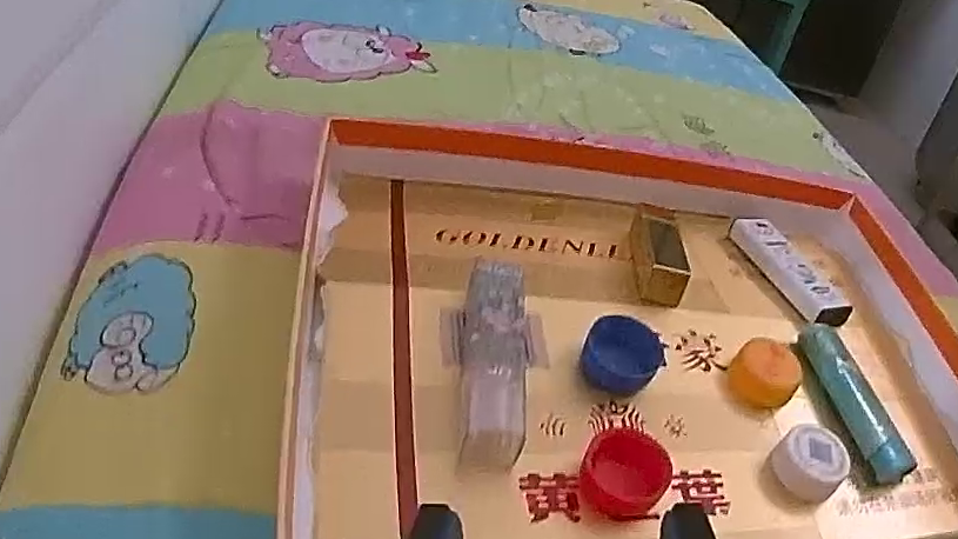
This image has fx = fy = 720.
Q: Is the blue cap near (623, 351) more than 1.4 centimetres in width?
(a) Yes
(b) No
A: a
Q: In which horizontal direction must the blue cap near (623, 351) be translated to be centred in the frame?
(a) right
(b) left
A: b
